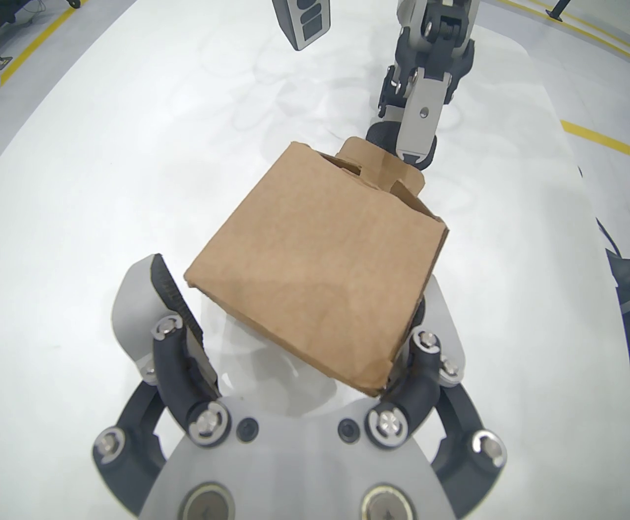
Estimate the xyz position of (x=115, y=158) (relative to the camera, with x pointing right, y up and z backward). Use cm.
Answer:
(-15.7, 8.9, -19.0)

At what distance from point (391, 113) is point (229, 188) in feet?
0.47

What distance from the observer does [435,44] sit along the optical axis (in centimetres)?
12.7

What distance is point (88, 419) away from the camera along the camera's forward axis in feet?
0.42

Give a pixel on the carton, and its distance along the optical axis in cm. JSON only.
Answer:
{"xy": [318, 276], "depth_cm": 8.7}

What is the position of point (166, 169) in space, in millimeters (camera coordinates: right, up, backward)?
(-112, 79, -191)

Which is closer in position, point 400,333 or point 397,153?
point 400,333

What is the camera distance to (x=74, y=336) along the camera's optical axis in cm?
14.2

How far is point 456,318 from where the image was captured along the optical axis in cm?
17.3

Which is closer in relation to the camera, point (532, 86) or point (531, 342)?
point (531, 342)

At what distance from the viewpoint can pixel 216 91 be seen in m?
0.23

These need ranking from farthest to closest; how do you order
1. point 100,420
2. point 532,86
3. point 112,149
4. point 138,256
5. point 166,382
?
point 532,86, point 112,149, point 138,256, point 100,420, point 166,382

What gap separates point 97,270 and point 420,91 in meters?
0.24

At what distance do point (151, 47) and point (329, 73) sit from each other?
0.20 metres

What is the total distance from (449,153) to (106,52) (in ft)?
1.28

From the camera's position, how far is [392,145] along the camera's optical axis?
0.18 meters

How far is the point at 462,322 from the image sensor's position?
0.566 ft

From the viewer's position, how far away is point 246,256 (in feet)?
0.28
